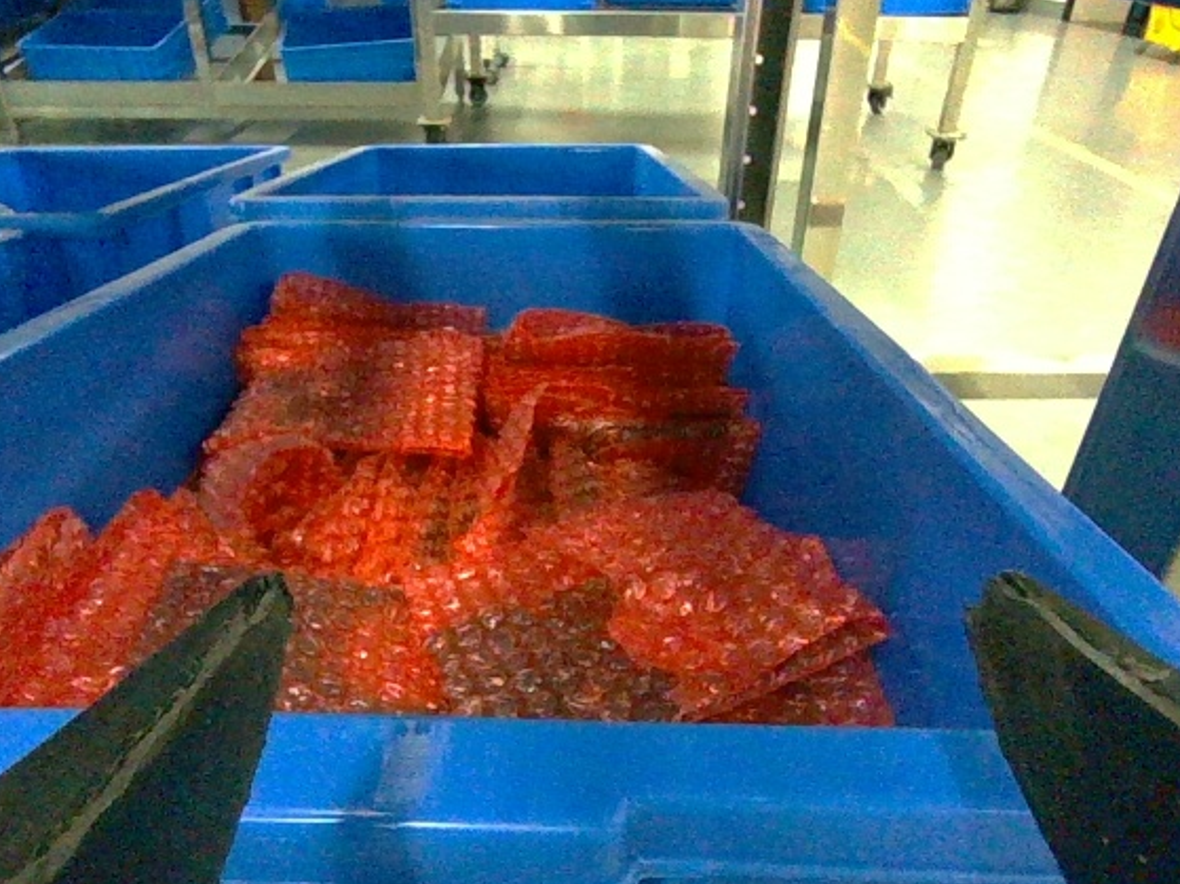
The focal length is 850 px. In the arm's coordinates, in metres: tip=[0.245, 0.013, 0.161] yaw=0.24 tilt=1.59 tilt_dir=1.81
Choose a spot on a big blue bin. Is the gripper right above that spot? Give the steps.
Big blue bin: at (85, 408)
Going straight down, the gripper lands at: (610, 831)
Offset right in the image ≈ -0.211 m
Offset up in the image ≈ 0.233 m
Image right, in the arm's axes = (cos(yaw), sin(yaw)) = (cos(0.24), sin(0.24)) = (0.971, 0.238)
Image up, in the arm's axes = (-sin(yaw), cos(yaw)) = (-0.238, 0.971)
Move = offset right * image right + offset up * image up = -0.211 * (0.971, 0.238) + 0.233 * (-0.238, 0.971) = (-0.260, 0.176) m
Goal = tip + move = (0.245, 0.013) + (-0.260, 0.176) = (-0.015, 0.189) m
Distance to move = sqrt((-0.260)^2 + 0.176^2) = 0.314 m
Lined up (within 0.02 m)? 0.314 >= 0.02, so no
